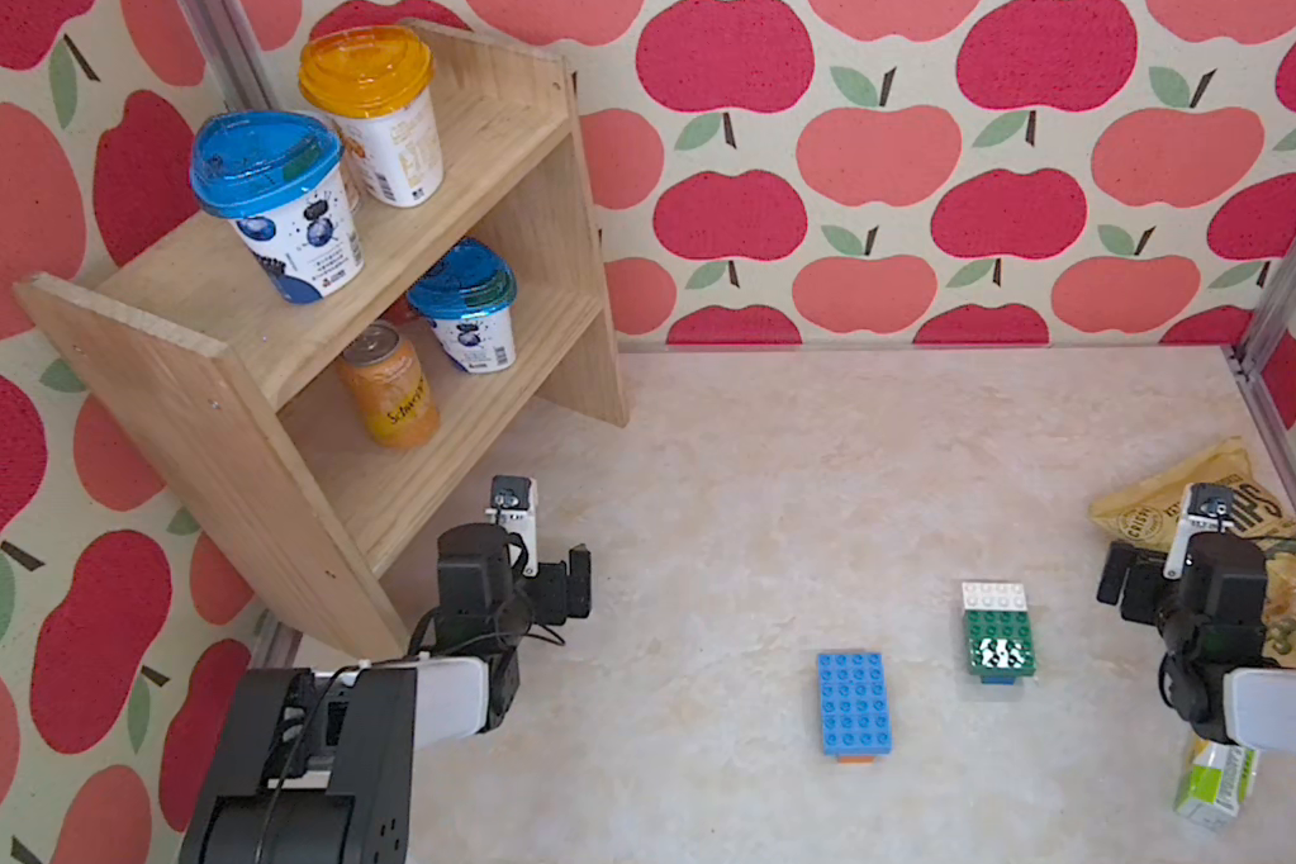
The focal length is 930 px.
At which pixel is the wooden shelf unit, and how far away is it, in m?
(389, 294), 0.684 m
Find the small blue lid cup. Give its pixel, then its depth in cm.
(468, 293), 84.7 cm
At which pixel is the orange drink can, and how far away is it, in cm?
(392, 390), 79.8 cm
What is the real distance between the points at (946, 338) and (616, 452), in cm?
47.8
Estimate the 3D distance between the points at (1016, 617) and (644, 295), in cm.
61.5
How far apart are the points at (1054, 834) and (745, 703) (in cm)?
31.2
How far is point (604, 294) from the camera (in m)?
0.994
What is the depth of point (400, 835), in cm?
49.7
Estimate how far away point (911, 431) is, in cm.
115.9
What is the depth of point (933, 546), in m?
1.048
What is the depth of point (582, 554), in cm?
89.2
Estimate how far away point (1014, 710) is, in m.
0.925
